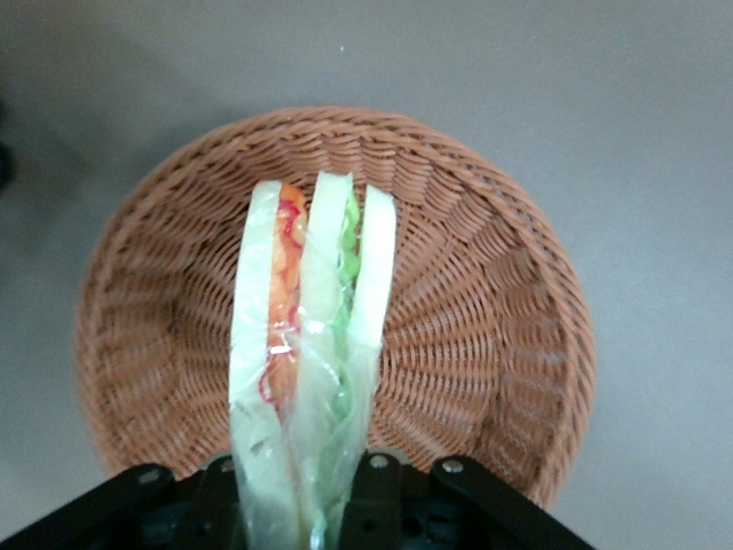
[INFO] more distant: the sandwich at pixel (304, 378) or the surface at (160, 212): the surface at (160, 212)
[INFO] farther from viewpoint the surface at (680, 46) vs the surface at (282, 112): the surface at (680, 46)
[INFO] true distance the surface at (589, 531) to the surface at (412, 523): 0.28m
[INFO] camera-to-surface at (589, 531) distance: 0.31m
